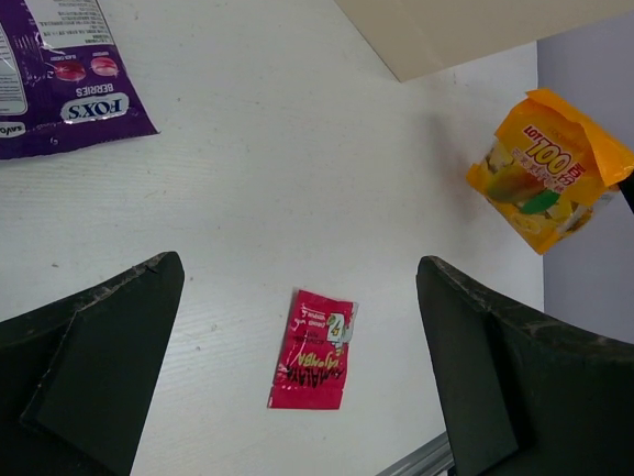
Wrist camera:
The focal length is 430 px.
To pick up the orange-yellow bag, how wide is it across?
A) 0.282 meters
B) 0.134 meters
B) 0.134 meters
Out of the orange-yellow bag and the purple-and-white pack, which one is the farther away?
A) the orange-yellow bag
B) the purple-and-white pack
A) the orange-yellow bag
